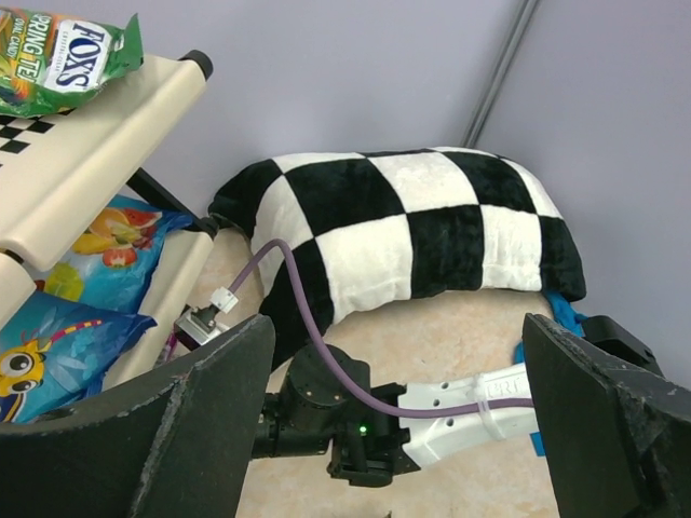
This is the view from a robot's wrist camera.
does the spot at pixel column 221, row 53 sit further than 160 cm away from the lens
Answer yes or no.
No
